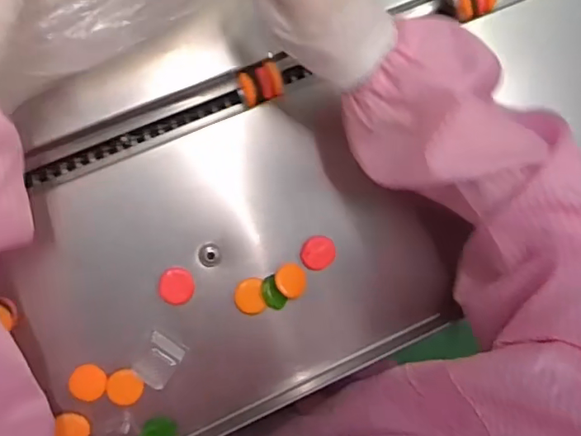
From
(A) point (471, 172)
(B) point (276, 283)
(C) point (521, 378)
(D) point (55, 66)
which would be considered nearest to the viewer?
(C) point (521, 378)

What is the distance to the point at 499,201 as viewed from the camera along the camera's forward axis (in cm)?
35.5

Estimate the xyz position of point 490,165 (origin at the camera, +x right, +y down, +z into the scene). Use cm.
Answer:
(13.1, -3.4, 34.7)

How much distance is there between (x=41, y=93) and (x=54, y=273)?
14.2 cm

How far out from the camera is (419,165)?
0.343m

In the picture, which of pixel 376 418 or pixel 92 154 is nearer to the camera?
pixel 376 418

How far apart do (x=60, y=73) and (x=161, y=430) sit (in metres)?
0.287

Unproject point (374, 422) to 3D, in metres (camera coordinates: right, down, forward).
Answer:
(0.064, 0.157, 0.407)

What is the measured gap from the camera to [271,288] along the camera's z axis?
435 mm

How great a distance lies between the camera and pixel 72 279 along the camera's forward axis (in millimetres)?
432

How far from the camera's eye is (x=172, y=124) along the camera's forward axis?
46.7cm

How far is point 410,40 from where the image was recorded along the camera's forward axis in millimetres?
332

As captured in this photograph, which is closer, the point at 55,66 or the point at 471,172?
the point at 471,172

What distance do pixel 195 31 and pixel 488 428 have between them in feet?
1.175

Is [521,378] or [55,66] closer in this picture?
[521,378]

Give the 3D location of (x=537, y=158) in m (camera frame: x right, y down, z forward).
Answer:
(0.157, -0.038, 0.339)

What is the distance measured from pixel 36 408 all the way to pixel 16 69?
0.823 feet

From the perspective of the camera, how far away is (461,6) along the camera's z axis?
0.467 m

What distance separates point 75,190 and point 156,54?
0.128 metres

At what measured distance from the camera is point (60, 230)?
42.5 centimetres

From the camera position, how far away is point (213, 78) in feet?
1.466

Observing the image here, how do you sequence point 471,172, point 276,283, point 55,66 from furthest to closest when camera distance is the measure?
point 276,283 > point 55,66 > point 471,172

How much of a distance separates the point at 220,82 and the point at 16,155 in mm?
186
